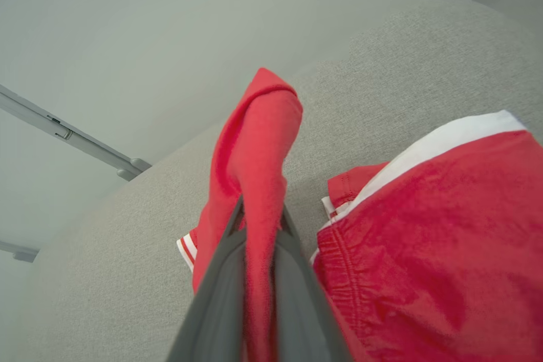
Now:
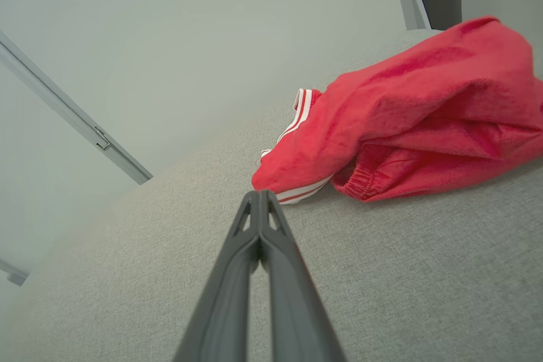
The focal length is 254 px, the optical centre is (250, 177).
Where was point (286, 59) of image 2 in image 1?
[239, 7]
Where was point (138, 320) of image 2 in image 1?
out of view
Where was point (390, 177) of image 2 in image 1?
out of view
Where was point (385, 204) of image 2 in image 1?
out of view
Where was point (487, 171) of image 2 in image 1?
out of view
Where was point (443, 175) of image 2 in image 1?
out of view
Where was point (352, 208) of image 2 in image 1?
out of view
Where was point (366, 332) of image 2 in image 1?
out of view
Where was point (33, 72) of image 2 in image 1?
out of view
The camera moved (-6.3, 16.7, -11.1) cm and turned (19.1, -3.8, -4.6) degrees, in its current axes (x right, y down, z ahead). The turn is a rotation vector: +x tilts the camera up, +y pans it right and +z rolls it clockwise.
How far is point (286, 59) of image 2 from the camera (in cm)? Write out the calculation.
In image 1: (239, 7)
Lens distortion: small
Without the rotation = (239, 7) rotated by (-19.1, 3.8, 4.6) degrees = (265, 111)
Parallax in y = 111 - 59 = 52 px
Pixels from centre = 111 - 177 = -66 px
Depth = (focal length * move down - pixels from centre * move ahead) / parallax = (254 * 16.7 - (-66) * (-11.1)) / 52 = (4241.8 - 732.6) / 52 = 3509.2 / 52 = 67.5 cm
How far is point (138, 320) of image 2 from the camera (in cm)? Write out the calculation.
In image 1: out of view, so can't triangulate
Depth by eye ≈ 26.4 cm
